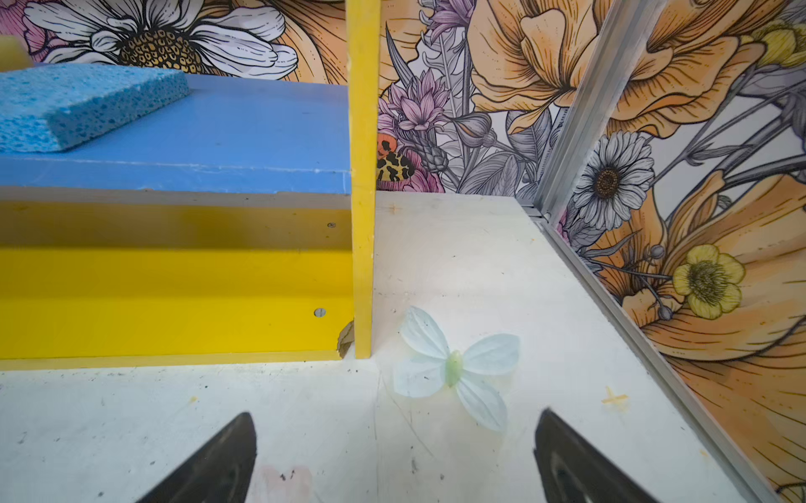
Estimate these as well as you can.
Query: Camera frame question: should the TCP go up or down to point at the blue sponge? Reply in plain English.
Result: Up, toward the blue sponge.
Query: By how much should the gripper move forward to bring its tips level with the blue sponge? Reply in plain English.
Result: It's 0.080 m.
Query: Should the TCP slide left or right to align with the blue sponge? Reply in plain English.
Result: I'd say left.
